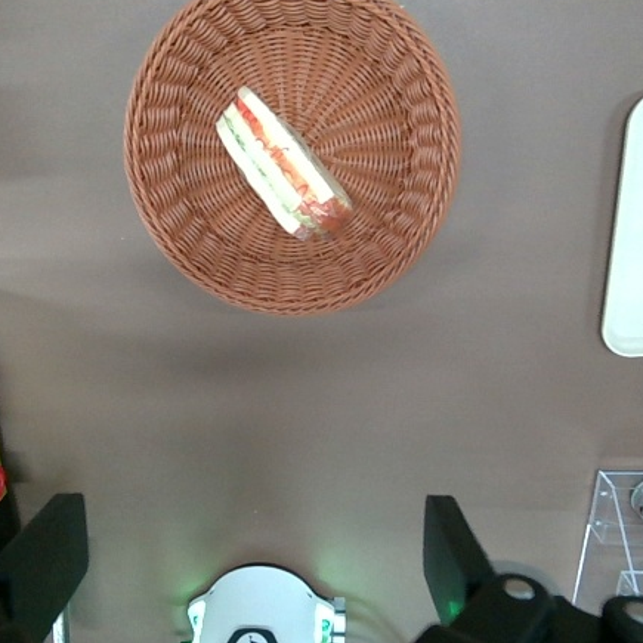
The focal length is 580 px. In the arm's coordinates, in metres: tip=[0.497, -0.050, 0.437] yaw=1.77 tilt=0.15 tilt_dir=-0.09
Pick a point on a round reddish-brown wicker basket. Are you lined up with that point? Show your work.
Round reddish-brown wicker basket: at (181, 223)
Where the gripper would land: (305, 239)
Error right in the picture ≈ -0.117 m
Error up in the picture ≈ 0.020 m
Picture right, in the arm's axes = (cos(yaw), sin(yaw)) = (cos(1.77), sin(1.77)) = (-0.198, 0.980)
Picture up, in the arm's axes = (-sin(yaw), cos(yaw)) = (-0.980, -0.198)
Move = error right * picture right + error up * picture up = -0.117 * (-0.198, 0.980) + 0.020 * (-0.980, -0.198) = (0.004, -0.119) m
New position = tip + move = (0.497, -0.050) + (0.004, -0.119) = (0.501, -0.169) m
Distance to move = sqrt(0.004^2 + (-0.119)^2) = 0.119 m
Lined up (within 0.02 m)? 0.119 >= 0.02, so no
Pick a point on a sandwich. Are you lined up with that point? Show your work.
Sandwich: at (281, 164)
Where the gripper would land: (305, 239)
Error right in the picture ≈ -0.015 m
Error up in the picture ≈ 0.077 m
Picture right, in the arm's axes = (cos(yaw), sin(yaw)) = (cos(1.77), sin(1.77)) = (-0.198, 0.980)
Picture up, in the arm's axes = (-sin(yaw), cos(yaw)) = (-0.980, -0.198)
Move = error right * picture right + error up * picture up = -0.015 * (-0.198, 0.980) + 0.077 * (-0.980, -0.198) = (-0.072, -0.030) m
New position = tip + move = (0.497, -0.050) + (-0.072, -0.030) = (0.425, -0.080) m
Distance to move = sqrt((-0.072)^2 + (-0.030)^2) = 0.078 m
Lined up (within 0.02 m)? 0.078 >= 0.02, so no
